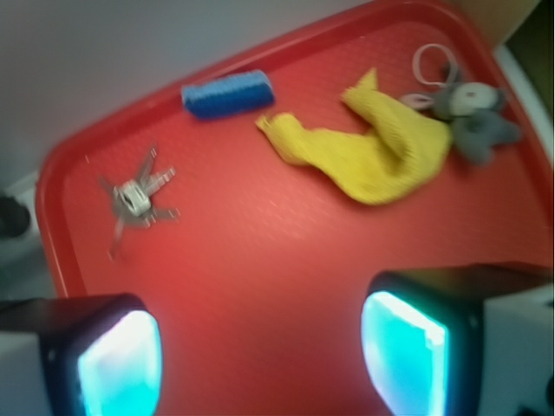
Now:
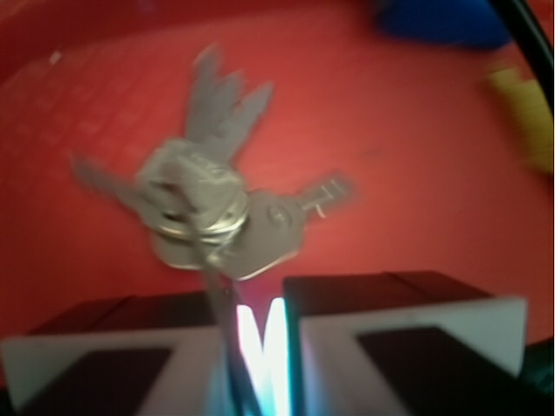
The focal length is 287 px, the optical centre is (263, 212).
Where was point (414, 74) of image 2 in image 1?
[223, 132]
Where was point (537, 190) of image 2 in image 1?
[300, 176]
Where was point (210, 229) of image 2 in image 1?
[137, 209]
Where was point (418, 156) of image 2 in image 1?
[224, 170]
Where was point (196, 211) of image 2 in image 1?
[133, 204]
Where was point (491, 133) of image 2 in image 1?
[267, 151]
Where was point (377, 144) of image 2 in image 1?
[204, 168]
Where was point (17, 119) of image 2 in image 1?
[80, 179]
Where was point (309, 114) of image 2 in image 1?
[175, 161]
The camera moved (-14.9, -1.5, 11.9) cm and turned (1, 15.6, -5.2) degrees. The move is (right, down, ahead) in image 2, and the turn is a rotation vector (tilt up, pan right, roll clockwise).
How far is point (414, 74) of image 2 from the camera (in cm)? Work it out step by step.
In image 1: (223, 132)
Lens distortion: too large to triangulate
Depth ≈ 10.6 cm
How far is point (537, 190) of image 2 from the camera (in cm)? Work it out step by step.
In image 1: (300, 176)
Lens distortion: too large to triangulate
Depth ≈ 11.2 cm
